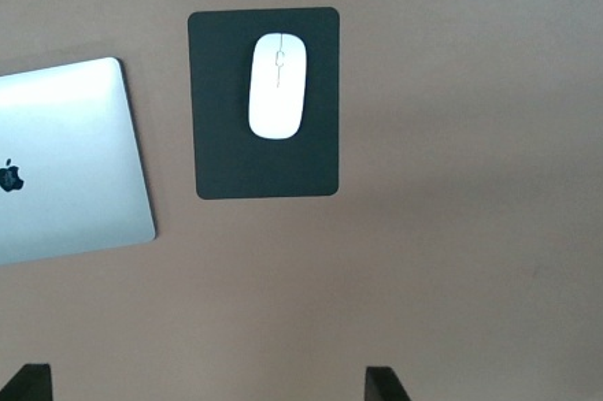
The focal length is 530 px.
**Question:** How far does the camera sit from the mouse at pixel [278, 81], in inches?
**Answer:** roughly 22.3 in

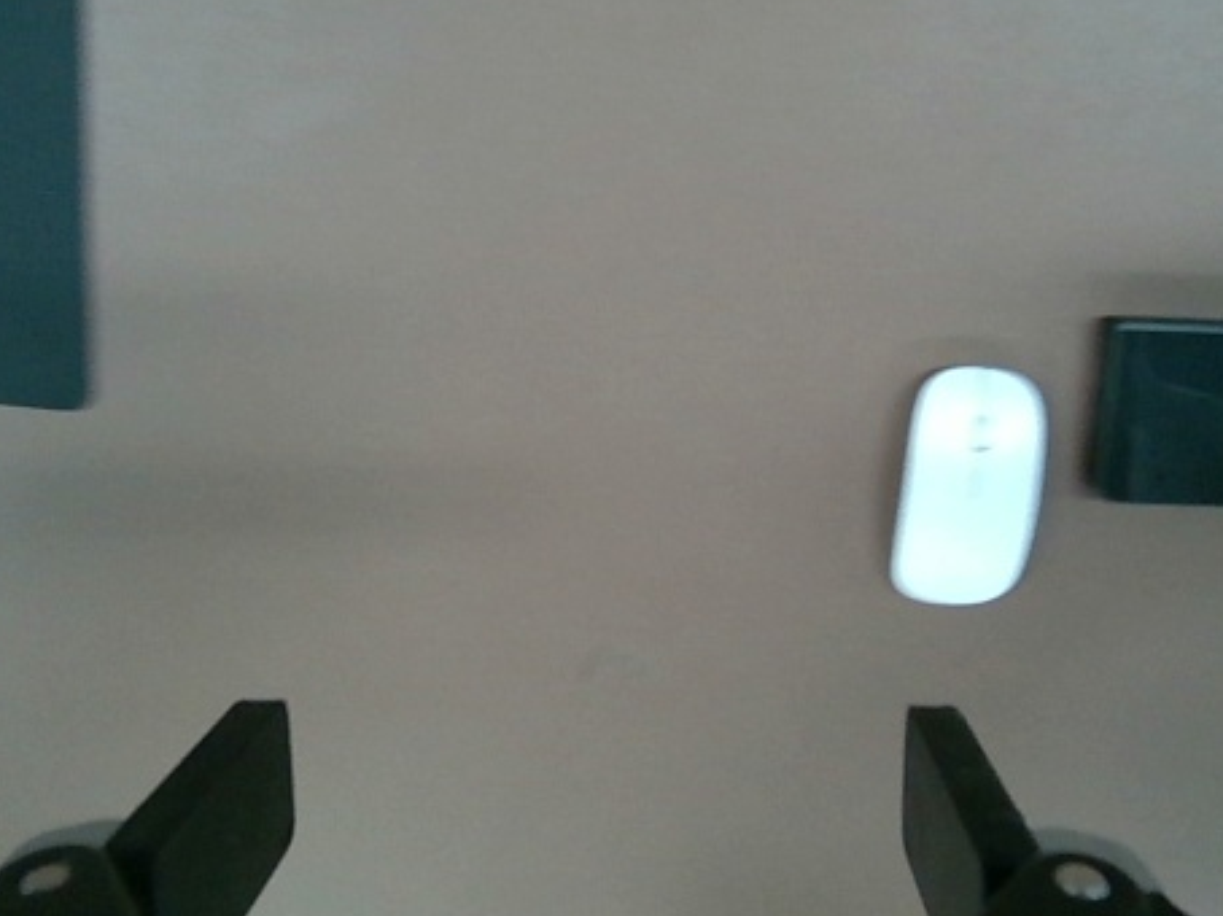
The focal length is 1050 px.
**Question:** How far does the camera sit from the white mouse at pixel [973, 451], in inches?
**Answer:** roughly 18.1 in

